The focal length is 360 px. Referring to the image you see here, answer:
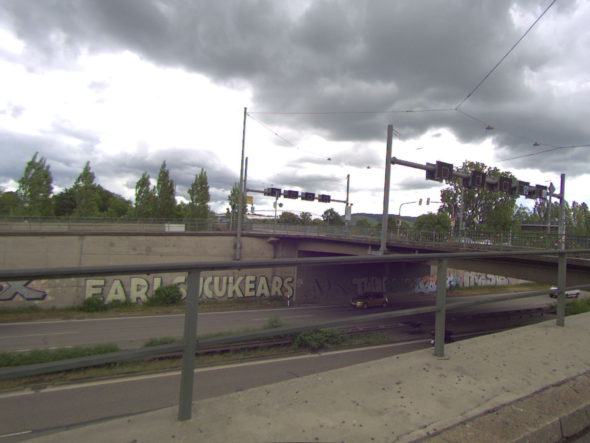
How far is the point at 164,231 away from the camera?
32.2 metres

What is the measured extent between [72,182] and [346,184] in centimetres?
4132

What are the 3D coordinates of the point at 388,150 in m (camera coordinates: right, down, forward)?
(6.44, -4.69, 25.02)

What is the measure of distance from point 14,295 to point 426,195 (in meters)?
51.5

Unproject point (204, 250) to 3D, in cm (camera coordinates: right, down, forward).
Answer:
(-845, 260, 3397)

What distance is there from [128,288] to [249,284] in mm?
10854

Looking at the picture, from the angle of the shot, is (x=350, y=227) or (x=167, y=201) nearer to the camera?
(x=350, y=227)

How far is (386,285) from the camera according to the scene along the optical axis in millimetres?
45246

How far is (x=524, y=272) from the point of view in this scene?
60.7 ft

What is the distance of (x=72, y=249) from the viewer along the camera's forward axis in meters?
28.9

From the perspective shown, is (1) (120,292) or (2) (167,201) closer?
(1) (120,292)

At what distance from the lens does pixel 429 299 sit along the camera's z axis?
41236 mm

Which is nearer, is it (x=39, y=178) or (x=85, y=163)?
(x=39, y=178)

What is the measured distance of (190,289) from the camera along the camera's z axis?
3330 centimetres

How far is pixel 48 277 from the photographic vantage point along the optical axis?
2810cm

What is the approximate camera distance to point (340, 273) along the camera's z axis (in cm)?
4159

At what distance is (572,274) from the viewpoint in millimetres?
16695

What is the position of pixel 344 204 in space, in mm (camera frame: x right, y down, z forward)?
(8691, -2808, 63752)

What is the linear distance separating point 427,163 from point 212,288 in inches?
856

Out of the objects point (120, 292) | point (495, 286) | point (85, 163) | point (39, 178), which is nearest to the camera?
point (120, 292)

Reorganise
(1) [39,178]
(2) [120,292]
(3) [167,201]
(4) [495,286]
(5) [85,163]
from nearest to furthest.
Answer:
(2) [120,292], (1) [39,178], (5) [85,163], (3) [167,201], (4) [495,286]

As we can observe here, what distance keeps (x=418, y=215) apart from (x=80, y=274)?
2449 inches

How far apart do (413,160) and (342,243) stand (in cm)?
930
